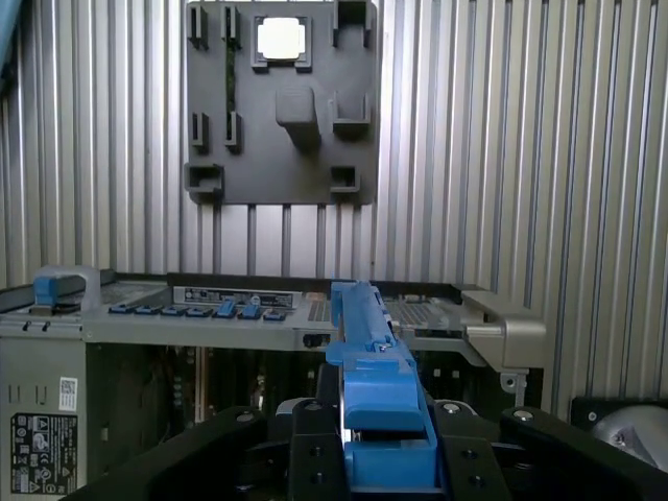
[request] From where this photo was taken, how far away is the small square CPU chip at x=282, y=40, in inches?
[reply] 17.3 inches
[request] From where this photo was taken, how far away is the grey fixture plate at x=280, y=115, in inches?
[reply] 12.5 inches
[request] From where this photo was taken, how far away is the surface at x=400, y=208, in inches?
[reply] 18.4 inches
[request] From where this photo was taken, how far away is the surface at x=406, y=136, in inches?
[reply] 18.3 inches
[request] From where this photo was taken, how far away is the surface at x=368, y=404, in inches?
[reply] 4.1 inches
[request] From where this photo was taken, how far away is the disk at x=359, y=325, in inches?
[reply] 6.6 inches
